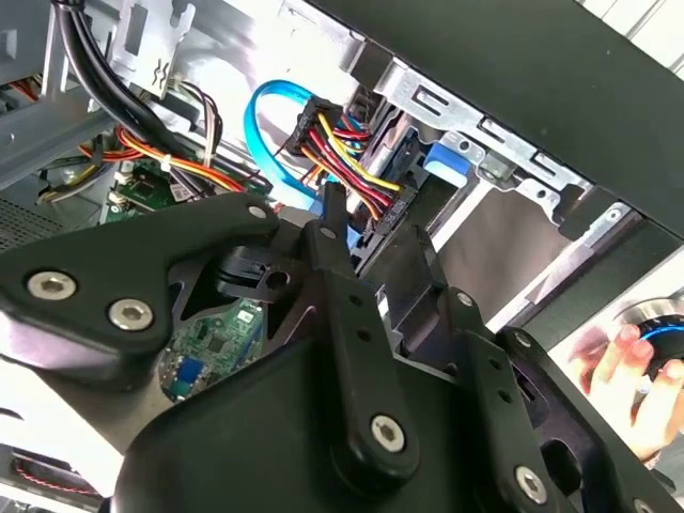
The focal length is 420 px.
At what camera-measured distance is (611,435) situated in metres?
0.095

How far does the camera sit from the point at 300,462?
2.45 inches

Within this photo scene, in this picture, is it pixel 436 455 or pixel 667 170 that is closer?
pixel 436 455

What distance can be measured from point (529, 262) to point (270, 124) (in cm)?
21.0

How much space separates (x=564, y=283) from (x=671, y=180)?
0.164 ft

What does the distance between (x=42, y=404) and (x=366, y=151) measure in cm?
17.9

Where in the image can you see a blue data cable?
(252, 120)

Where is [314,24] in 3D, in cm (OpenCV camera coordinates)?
(-0.8, -6.8, 12.4)

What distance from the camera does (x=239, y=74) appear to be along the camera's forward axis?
29.5cm

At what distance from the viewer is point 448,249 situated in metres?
0.317

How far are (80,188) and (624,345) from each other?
465mm

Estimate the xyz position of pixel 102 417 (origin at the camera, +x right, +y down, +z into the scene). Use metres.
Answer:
(-0.035, 0.024, 0.062)

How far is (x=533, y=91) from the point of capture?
0.124m

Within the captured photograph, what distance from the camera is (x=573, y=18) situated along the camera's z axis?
0.371 ft

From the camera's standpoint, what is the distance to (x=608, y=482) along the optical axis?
0.275ft

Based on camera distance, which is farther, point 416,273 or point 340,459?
point 416,273

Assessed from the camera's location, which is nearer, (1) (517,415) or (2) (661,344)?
(1) (517,415)

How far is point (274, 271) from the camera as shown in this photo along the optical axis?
0.363 ft
